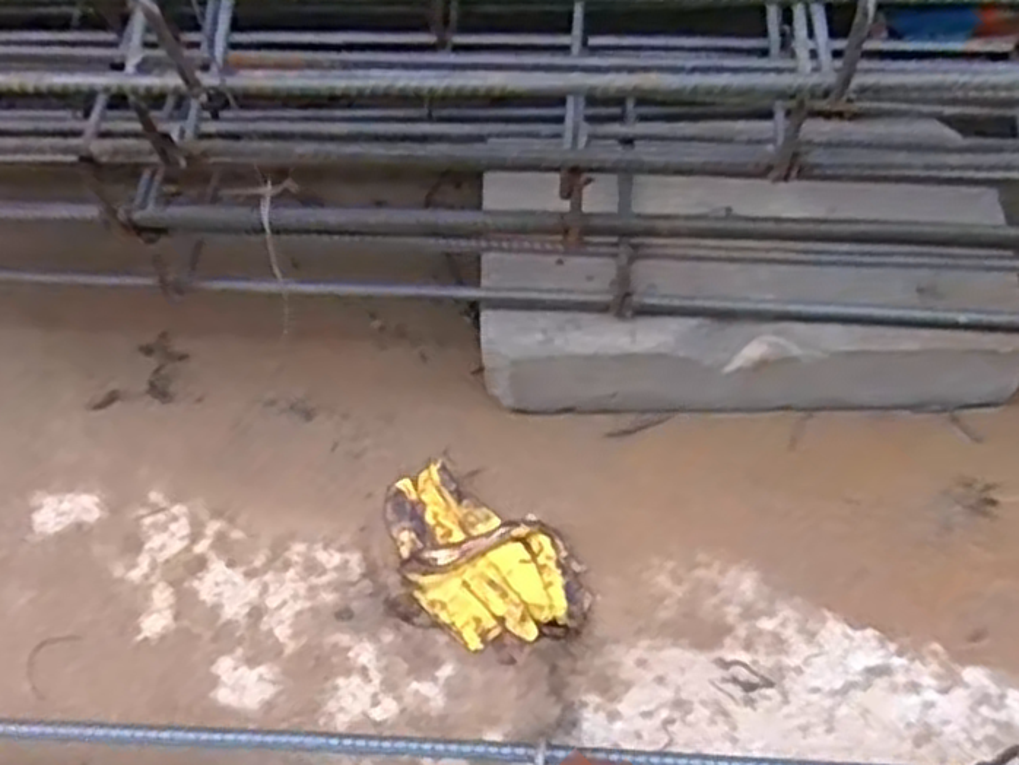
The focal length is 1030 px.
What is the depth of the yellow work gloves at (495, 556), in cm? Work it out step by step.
Edges: (384, 499), (582, 621)
True size ≈ 14.0 cm
Apparent size = √((582 - 384)² + (621 - 499)²) = 233 px
Depth = focal length × true size / apparent size = 1030 × 14.0 / 233 = 61.9 cm
